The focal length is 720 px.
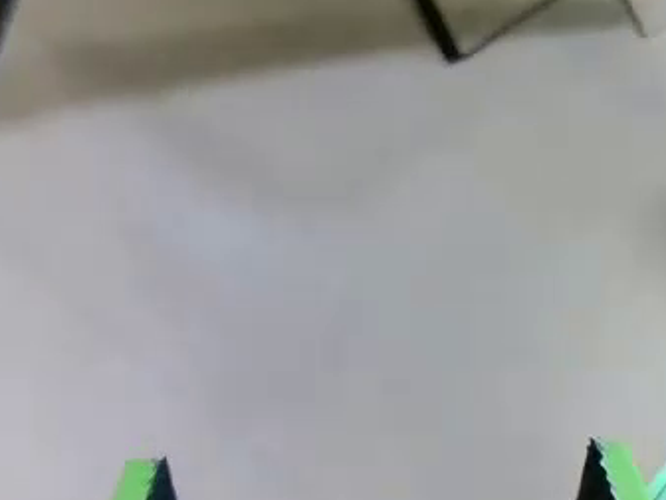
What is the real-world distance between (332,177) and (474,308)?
13.8 centimetres

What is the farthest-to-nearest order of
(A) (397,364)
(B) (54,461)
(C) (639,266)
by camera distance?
(C) (639,266) → (A) (397,364) → (B) (54,461)

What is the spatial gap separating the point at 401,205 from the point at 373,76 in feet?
0.326

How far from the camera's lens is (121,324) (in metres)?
0.345

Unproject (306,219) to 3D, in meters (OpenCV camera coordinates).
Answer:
(-0.016, -0.019, 0.433)

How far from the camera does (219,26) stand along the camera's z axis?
0.439 metres

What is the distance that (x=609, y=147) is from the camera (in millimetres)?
683

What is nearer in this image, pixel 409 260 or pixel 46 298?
pixel 46 298

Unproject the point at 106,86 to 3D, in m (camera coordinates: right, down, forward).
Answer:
(-0.126, -0.091, 0.381)

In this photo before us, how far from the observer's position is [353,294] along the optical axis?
437 mm

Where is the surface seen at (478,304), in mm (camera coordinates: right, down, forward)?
(103, 38, 500)

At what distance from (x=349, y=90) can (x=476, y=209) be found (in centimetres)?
13.1

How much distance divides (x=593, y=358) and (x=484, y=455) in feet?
0.529

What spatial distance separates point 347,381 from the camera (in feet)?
1.358

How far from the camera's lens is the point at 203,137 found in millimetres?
407

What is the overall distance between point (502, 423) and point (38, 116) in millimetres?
354

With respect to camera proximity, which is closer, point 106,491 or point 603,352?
point 106,491

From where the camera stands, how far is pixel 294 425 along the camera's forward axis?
38.4 cm

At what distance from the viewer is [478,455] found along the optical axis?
455mm

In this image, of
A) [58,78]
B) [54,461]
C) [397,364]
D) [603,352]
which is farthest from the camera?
[603,352]

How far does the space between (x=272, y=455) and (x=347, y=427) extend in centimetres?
5.4

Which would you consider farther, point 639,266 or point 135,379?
point 639,266

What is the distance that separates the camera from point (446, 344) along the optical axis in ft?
1.539
